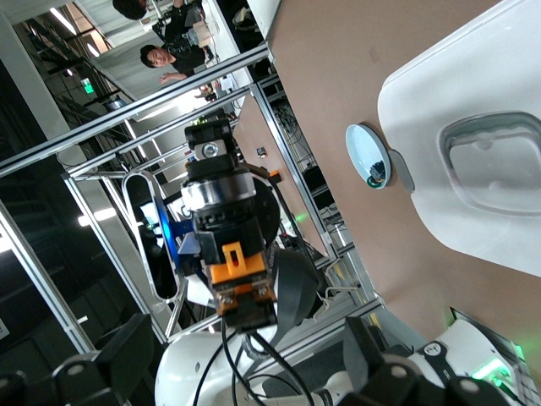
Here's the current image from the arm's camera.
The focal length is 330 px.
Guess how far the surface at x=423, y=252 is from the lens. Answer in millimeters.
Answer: I'd estimate 859 millimeters.
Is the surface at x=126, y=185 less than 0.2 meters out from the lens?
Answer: no
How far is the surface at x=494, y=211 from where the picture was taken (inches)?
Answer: Close to 12.6 inches.
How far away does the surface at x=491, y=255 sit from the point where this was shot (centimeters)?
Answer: The camera is 35.2 centimeters from the surface at x=491, y=255.
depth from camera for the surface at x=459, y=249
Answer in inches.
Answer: Its depth is about 15.9 inches.
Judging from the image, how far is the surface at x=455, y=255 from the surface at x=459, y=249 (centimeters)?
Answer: It comes to 35.7 centimeters.
